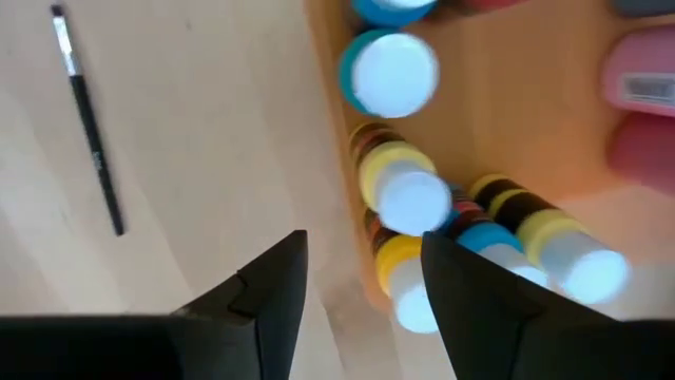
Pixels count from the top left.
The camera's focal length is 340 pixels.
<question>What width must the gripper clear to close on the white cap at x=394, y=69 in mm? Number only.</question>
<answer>28</answer>
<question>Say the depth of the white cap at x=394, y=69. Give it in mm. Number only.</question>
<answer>111</answer>
